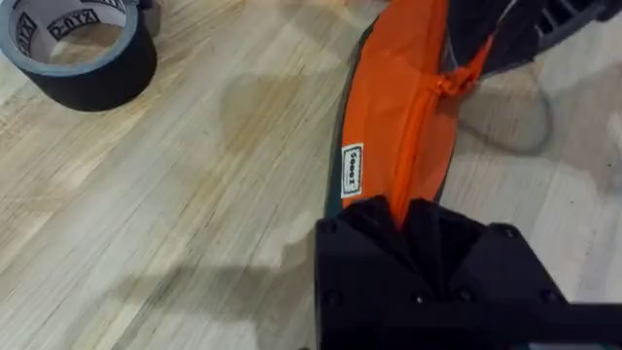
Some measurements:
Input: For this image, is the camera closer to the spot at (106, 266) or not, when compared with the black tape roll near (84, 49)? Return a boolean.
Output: True
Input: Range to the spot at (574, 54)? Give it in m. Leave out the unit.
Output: 0.356
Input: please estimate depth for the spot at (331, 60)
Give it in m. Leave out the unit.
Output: 0.320
